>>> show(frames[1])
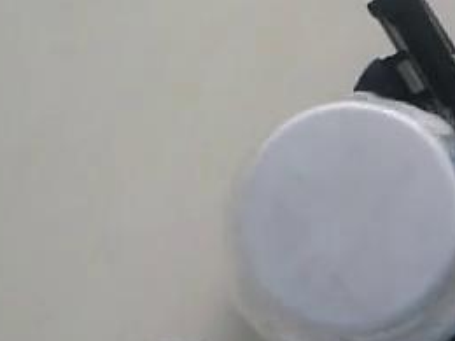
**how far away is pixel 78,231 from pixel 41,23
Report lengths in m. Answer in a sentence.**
It's about 0.111 m.

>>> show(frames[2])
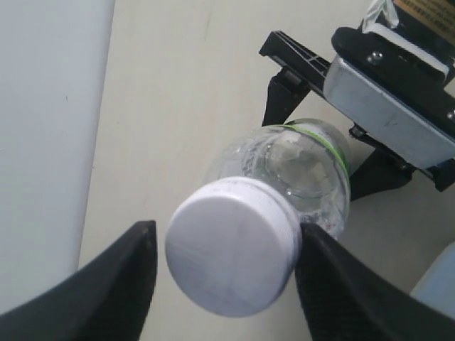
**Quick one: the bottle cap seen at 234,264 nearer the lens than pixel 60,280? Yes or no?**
yes

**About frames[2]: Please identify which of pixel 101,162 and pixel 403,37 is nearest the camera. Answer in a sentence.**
Pixel 403,37 is nearer.

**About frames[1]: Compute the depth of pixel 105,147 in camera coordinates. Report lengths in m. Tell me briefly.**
Close to 0.408 m.

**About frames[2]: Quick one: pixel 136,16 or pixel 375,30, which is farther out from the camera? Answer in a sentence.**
That would be pixel 136,16.

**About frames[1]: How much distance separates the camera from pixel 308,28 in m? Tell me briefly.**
Roughly 0.414 m.

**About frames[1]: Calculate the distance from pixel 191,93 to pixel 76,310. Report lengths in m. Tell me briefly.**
Close to 0.113 m.

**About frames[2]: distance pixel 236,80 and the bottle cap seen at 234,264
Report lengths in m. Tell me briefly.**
roughly 0.285 m

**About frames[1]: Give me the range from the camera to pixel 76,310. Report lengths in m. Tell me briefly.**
0.382 m.

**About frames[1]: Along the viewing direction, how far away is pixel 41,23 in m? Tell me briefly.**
Roughly 0.438 m from the viewpoint.

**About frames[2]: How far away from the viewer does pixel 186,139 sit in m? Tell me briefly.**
Around 0.379 m.

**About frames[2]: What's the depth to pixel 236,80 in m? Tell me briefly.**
0.364 m.

